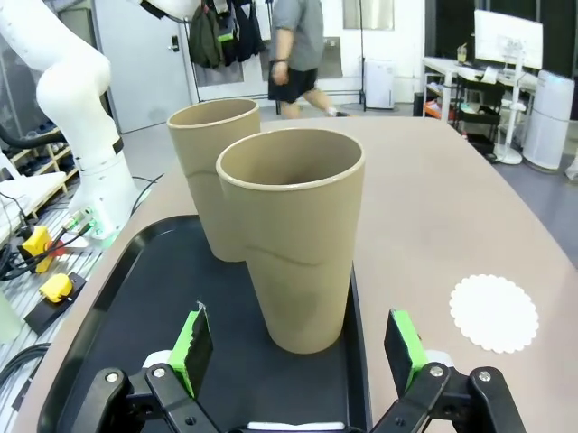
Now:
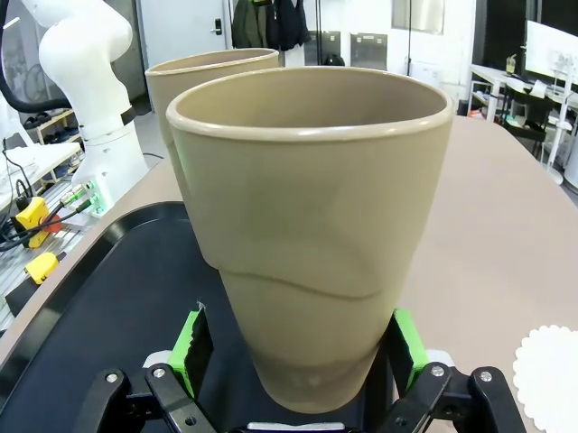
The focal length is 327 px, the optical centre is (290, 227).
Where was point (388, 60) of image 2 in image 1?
[343, 61]
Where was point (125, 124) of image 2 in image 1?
[116, 153]
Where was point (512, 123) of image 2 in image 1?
[466, 110]
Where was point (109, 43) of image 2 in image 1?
[97, 81]
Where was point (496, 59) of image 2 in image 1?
[448, 48]
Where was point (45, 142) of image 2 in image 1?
[20, 172]
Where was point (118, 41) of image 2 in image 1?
[104, 78]
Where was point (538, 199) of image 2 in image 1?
[472, 182]
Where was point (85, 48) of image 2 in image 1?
[79, 89]
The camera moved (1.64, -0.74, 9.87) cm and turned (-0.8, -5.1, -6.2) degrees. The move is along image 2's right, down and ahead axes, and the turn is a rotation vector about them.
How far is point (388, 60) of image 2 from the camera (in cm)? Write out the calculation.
Same point in image 1: (343, 61)
Lens distortion: too large to triangulate
Estimated depth ≈ 330.4 cm
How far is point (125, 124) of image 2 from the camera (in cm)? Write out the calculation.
Same point in image 1: (116, 153)
Lens distortion: too large to triangulate
Estimated depth ≈ 52.8 cm
